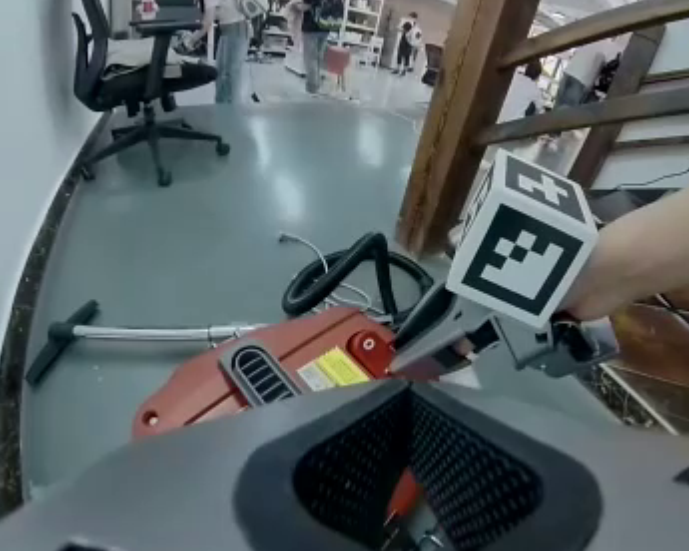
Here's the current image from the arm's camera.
(1) Which is further into the scene, the spot at <396, 174> or the spot at <354, 286>? Answer in JSON.
Solution: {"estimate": "spot at <396, 174>"}
(2) Out of the spot at <350, 358> and the spot at <326, 76>, which one is the farther away? Answer in JSON.
Solution: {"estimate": "spot at <326, 76>"}
(3) Is the spot at <232, 174> or the spot at <460, 74> the nearer one? Answer in JSON.
Solution: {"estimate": "spot at <460, 74>"}
(4) How far away does the spot at <170, 238> sit from the point where this was shot? (in cm) Answer in JSON.
Solution: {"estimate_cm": 97.6}
(5) For the log: distance between the spot at <232, 174> and the spot at <396, 174>? (in cm) Answer in JSON.
Solution: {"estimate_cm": 83.8}
